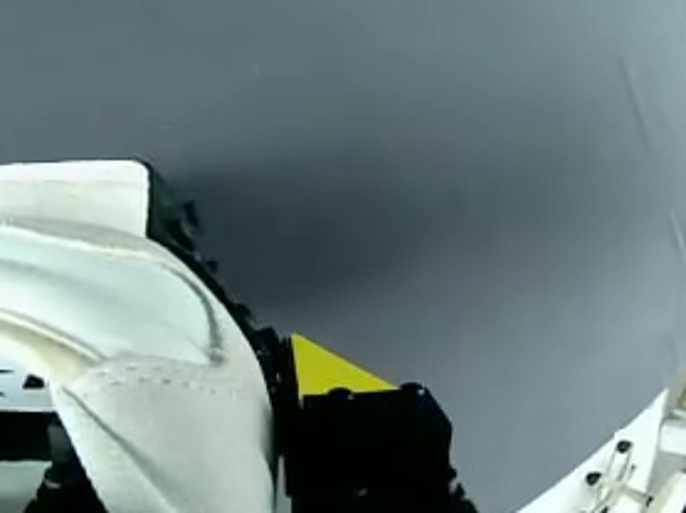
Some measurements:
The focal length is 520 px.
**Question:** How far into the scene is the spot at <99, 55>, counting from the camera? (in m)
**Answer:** around 0.241 metres

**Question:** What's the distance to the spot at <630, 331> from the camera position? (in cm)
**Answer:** around 52.0 centimetres

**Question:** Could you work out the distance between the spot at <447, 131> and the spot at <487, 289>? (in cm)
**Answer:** around 12.6 centimetres

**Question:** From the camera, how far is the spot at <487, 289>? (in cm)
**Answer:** around 39.4 centimetres

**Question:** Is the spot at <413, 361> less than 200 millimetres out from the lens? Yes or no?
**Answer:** no

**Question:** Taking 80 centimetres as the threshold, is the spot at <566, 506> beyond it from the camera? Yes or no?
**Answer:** yes

